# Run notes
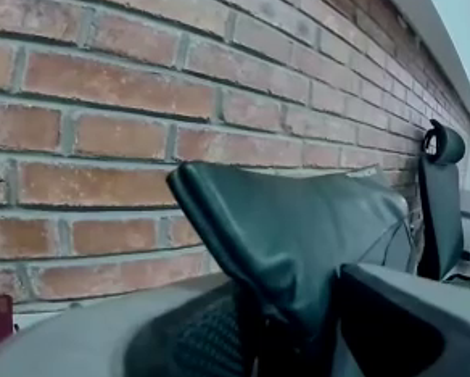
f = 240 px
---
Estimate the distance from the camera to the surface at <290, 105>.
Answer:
39.9 centimeters.
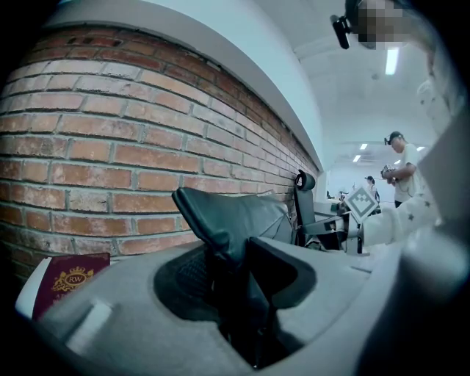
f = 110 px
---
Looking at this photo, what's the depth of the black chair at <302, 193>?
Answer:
81.5 centimeters.
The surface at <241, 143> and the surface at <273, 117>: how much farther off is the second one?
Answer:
17.1 centimeters.
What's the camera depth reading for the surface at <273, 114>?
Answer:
61.7 centimeters.
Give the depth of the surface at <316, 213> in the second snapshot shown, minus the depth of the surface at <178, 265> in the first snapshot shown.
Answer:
67.3 centimeters.
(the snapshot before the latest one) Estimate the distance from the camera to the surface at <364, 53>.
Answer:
47.6 centimeters.
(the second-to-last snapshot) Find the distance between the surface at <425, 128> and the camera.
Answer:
78.8 centimeters.
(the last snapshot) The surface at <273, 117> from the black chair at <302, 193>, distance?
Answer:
61.8 centimeters.
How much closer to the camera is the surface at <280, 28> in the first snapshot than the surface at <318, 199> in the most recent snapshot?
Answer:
173.6 centimeters.
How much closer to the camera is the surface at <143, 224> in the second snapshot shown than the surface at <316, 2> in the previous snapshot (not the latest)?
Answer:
14.1 centimeters.
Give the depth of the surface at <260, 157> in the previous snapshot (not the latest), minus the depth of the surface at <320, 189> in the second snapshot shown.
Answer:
-168.4 centimeters.
